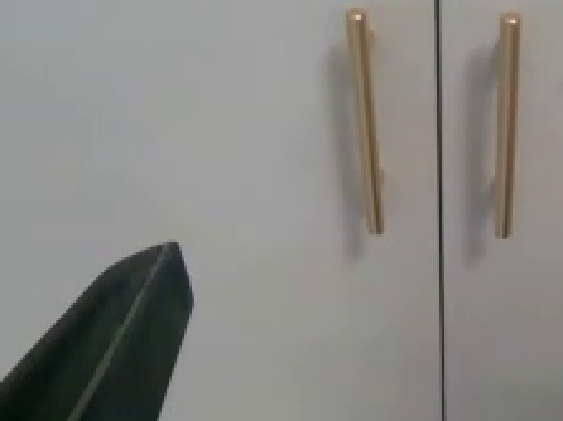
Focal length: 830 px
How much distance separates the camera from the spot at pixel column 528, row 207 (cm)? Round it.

50

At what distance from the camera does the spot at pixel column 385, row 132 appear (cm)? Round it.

48

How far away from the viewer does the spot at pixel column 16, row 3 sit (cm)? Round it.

48

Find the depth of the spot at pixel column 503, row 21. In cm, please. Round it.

42

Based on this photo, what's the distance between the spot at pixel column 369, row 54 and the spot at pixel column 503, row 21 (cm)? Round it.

7

